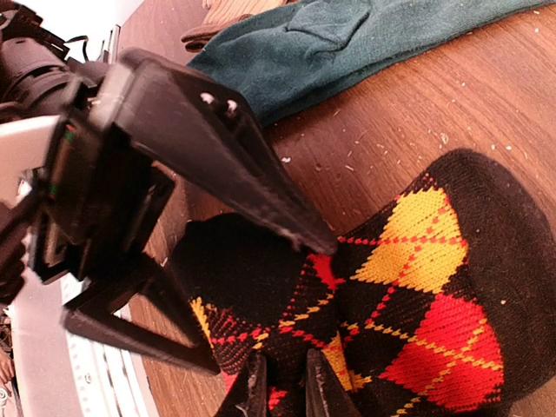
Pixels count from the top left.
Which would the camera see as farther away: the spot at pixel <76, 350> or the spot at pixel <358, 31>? the spot at pixel <76, 350>
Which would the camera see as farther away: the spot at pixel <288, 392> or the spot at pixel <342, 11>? the spot at pixel <342, 11>
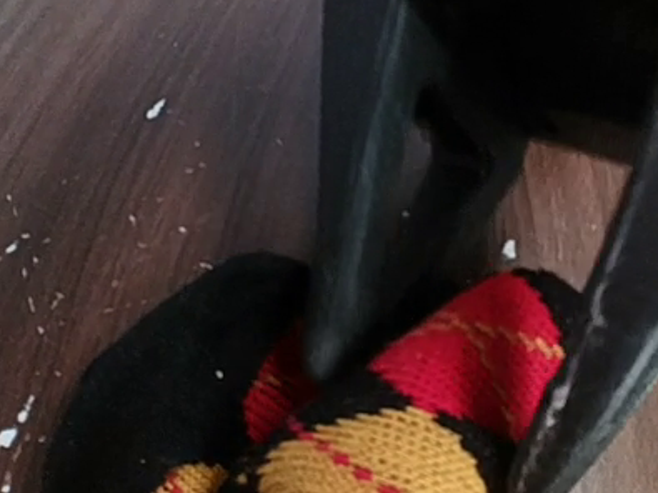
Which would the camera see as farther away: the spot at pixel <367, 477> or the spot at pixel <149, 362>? the spot at pixel <149, 362>
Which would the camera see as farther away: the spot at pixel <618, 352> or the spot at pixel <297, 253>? the spot at pixel <297, 253>
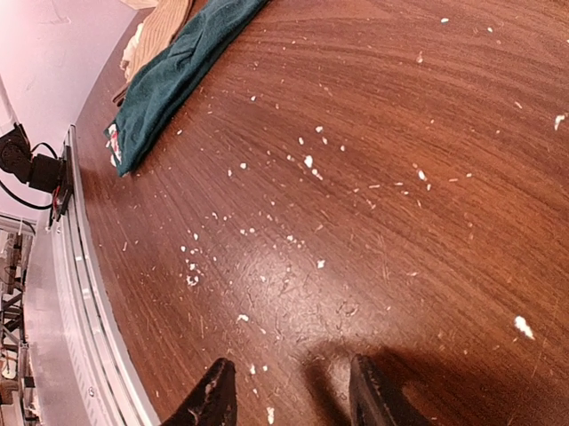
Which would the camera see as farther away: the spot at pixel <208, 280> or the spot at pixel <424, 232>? the spot at pixel <208, 280>
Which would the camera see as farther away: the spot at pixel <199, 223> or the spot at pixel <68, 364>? the spot at pixel <68, 364>
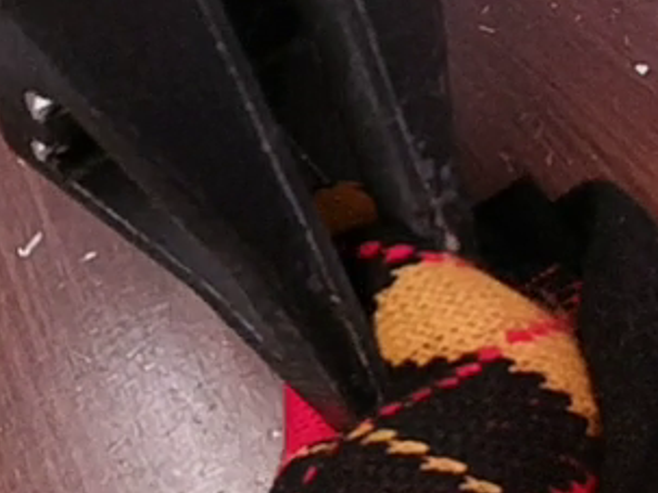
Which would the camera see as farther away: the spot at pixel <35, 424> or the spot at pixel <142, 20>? the spot at pixel <35, 424>
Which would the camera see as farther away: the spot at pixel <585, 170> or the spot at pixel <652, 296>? the spot at pixel <585, 170>
